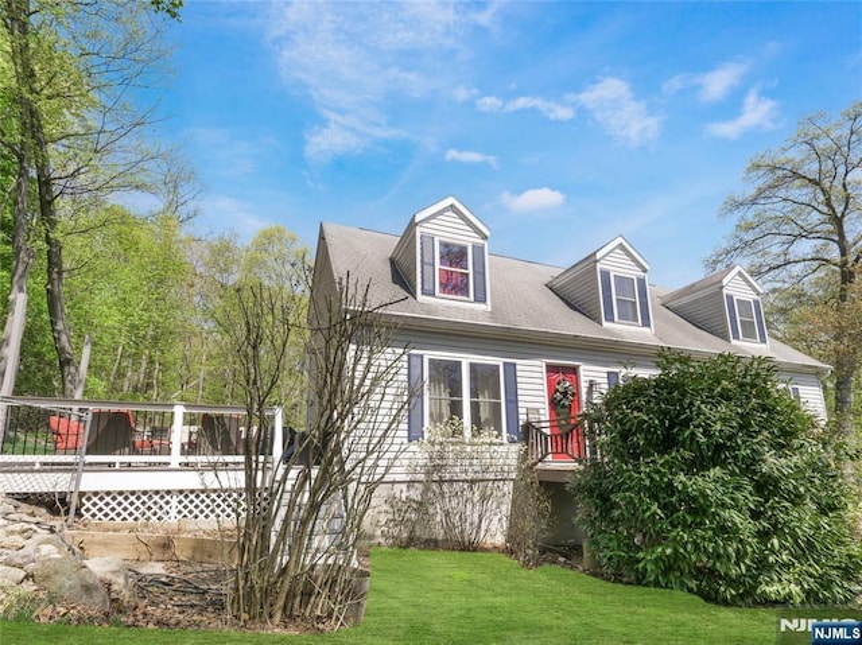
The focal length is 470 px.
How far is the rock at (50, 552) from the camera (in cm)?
443.6
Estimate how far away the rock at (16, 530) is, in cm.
489.5
